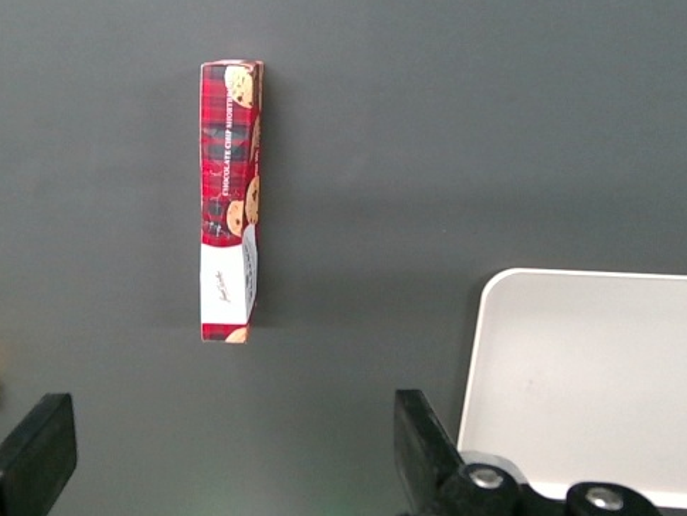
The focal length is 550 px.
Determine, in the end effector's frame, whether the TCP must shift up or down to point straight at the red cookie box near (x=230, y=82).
Shift up.
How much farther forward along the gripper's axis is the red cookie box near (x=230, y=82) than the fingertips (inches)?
11.5 in more.
